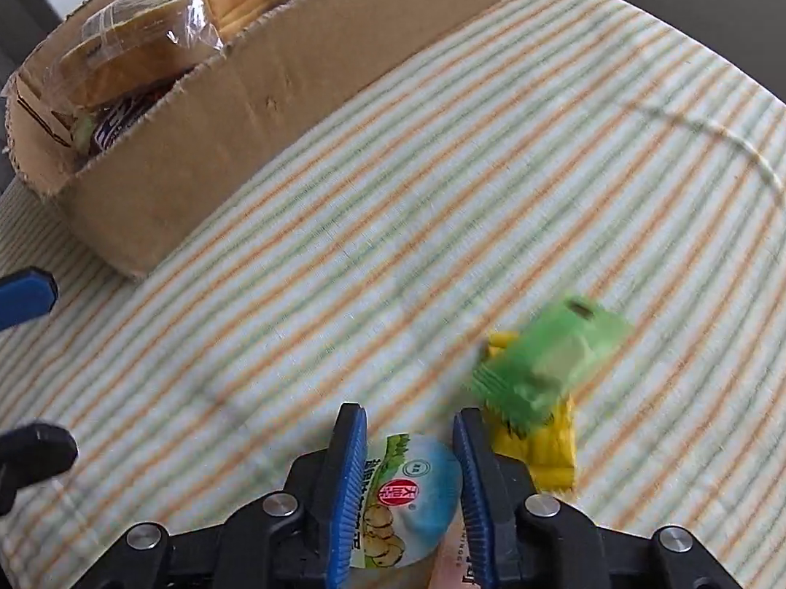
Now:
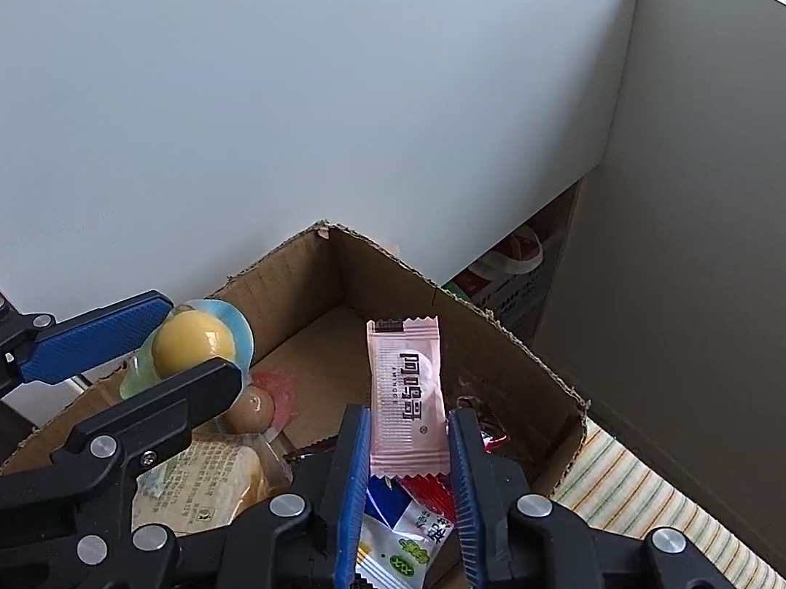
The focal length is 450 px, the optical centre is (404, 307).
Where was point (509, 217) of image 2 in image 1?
out of view
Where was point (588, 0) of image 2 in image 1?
out of view
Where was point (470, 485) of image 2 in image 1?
on the gripper
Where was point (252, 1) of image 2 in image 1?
out of view
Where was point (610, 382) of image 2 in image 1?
hidden
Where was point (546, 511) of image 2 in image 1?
on the gripper
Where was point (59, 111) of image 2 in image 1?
out of view
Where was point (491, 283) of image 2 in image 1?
hidden
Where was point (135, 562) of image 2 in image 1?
on the gripper
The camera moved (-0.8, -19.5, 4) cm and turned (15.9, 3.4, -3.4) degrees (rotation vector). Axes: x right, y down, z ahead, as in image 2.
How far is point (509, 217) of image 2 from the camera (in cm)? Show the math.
Same point in image 1: out of view, so can't triangulate
Depth: about 46.5 cm
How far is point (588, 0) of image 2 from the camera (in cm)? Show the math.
Same point in image 1: out of view, so can't triangulate
Depth: about 31.9 cm
